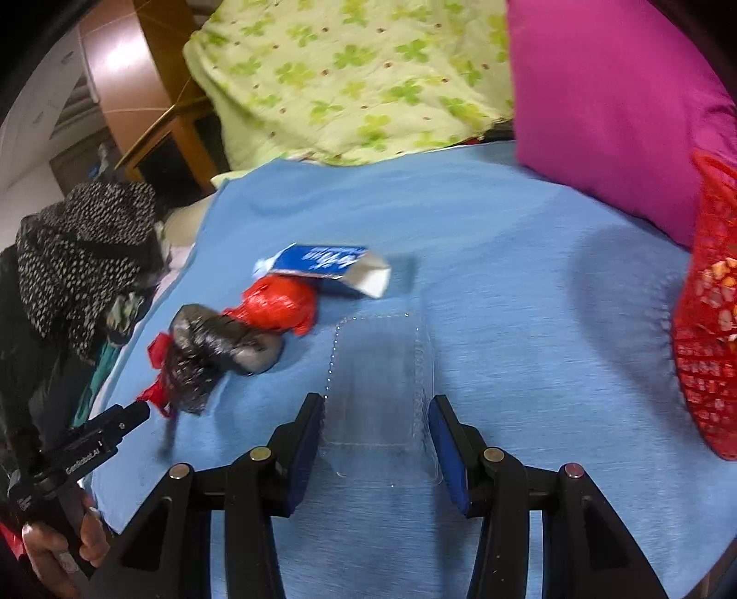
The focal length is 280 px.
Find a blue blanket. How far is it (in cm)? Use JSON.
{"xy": [548, 294], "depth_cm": 19.5}
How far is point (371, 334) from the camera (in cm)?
14.6
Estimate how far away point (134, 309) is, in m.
0.446
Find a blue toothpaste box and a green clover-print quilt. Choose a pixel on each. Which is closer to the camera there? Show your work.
Blue toothpaste box: at (351, 267), depth: about 20.7 cm
Green clover-print quilt: at (385, 86), depth: about 61.3 cm
Comparison: 20.7 < 61.3
Closer to the camera: blue toothpaste box
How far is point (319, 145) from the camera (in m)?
0.670
